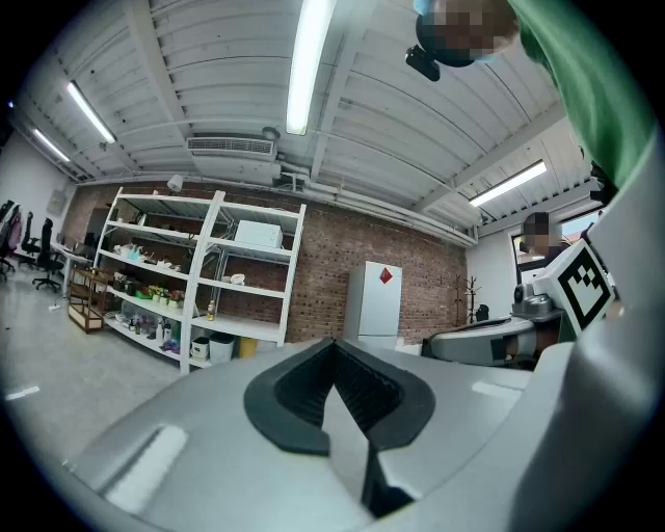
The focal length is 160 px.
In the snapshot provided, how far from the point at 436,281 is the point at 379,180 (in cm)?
219.6

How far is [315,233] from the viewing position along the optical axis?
2.311 meters

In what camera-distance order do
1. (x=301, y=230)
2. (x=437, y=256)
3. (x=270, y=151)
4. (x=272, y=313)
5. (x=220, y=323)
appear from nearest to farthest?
(x=220, y=323), (x=270, y=151), (x=272, y=313), (x=301, y=230), (x=437, y=256)

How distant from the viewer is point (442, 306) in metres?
2.696

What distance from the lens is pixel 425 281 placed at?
8.775 ft

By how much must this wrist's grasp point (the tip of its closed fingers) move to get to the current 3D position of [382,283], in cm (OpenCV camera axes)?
(58.9, 17.9, 165.3)

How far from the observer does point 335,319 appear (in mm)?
2153

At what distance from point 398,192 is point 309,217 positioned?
61.46 inches

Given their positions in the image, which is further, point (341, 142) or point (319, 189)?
point (319, 189)

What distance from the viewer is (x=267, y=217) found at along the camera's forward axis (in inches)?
65.63

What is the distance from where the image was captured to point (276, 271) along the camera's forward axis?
2065 mm

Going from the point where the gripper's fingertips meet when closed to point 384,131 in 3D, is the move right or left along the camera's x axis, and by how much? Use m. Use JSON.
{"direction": "right", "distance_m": 0.594}

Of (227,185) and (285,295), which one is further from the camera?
(227,185)

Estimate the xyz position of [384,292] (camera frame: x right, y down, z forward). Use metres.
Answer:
(0.620, 0.342, 1.750)

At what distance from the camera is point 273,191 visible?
2.231 m

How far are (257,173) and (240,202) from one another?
0.535 metres

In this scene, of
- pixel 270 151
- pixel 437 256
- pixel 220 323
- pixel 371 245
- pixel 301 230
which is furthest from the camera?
pixel 437 256

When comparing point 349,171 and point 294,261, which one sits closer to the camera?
point 294,261

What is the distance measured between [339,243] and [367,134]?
1.516m

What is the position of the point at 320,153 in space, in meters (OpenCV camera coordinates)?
(-0.136, -1.350, 1.683)

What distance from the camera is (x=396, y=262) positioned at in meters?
2.573

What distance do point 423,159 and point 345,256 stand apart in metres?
1.755

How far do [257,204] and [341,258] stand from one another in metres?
1.526

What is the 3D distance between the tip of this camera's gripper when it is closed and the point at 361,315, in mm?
1643

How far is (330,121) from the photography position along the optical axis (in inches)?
48.48

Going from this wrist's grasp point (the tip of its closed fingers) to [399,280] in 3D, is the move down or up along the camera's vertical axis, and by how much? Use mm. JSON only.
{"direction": "down", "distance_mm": 154}

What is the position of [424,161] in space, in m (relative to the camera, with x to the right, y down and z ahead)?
(1.244, -1.367, 1.700)
